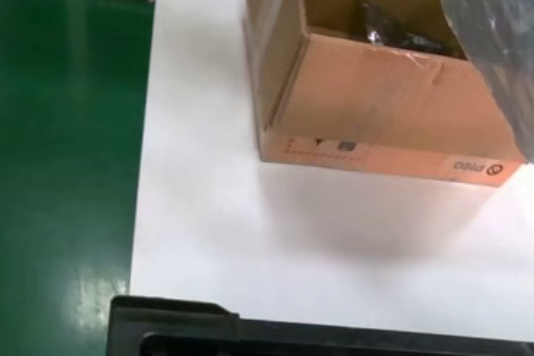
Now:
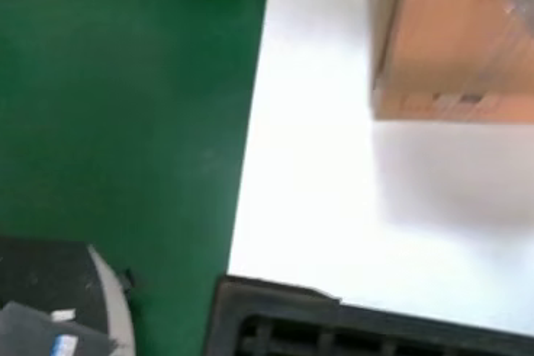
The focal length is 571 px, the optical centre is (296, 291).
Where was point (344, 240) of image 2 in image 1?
[242, 266]
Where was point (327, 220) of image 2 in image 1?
[224, 247]
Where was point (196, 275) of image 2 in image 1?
[27, 342]
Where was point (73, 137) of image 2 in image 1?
out of view
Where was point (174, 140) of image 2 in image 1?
[3, 199]
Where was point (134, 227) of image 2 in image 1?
out of view
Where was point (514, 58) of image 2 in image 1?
[386, 112]
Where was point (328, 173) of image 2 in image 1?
[222, 205]
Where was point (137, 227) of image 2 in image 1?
out of view
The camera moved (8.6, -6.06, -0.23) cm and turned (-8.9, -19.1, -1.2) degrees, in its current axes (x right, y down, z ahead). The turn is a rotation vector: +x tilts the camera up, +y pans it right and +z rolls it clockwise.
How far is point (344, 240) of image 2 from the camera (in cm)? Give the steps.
Match in image 1: (242, 266)
Lens distortion: small
Corrected for the turn = (242, 266) rotated by (8.9, 19.1, 1.2) degrees = (438, 174)
Disparity in x = 438 - 344 = 94 px
Pixels from centre = 438 - 296 = 142 px
Depth = (focal length * move right - pixels from centre * move ahead) / disparity = (571 * 8.6 - 142 * (-0.23)) / 94 = (4910.6 - (-32.66)) / 94 = 4943.26 / 94 = 52.6 cm
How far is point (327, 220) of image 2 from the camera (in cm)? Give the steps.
Match in image 1: (224, 247)
Lens distortion: small
Corrected for the turn = (224, 247) rotated by (8.9, 19.1, 1.2) degrees = (419, 154)
Disparity in x = 419 - 327 = 92 px
Pixels from centre = 419 - 296 = 123 px
Depth = (focal length * move right - pixels from centre * move ahead) / disparity = (571 * 8.6 - 123 * (-0.23)) / 92 = (4910.6 - (-28.29)) / 92 = 4938.89 / 92 = 53.7 cm
